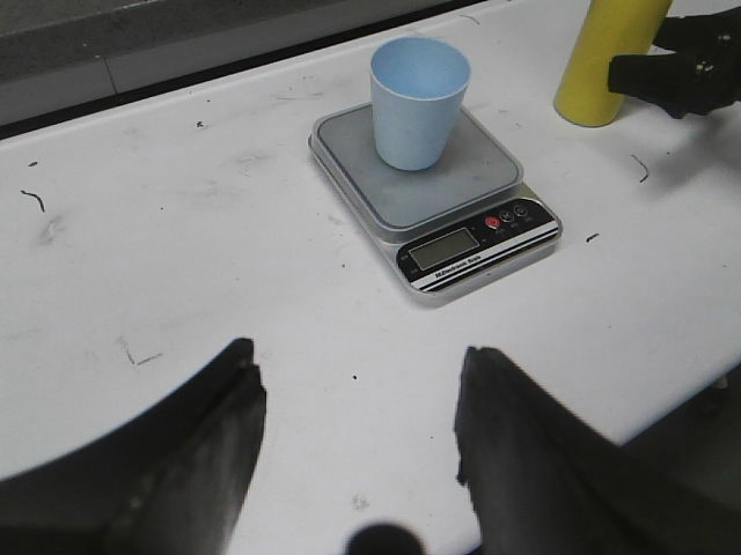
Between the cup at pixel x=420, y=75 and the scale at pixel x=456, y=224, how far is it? 12cm
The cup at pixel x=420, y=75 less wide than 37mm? No
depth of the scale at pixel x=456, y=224 46cm
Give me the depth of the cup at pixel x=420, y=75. 45cm
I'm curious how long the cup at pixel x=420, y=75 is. 10cm
